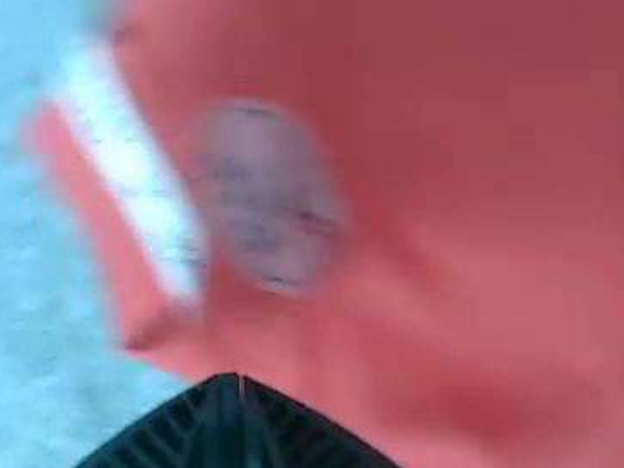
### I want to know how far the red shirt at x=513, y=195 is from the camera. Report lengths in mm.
153mm

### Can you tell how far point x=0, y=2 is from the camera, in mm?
181mm

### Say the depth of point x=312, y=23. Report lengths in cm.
15.9cm

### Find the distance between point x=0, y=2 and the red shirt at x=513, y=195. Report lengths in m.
0.125m

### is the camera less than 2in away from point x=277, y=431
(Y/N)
N

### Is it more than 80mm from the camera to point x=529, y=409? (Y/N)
Y

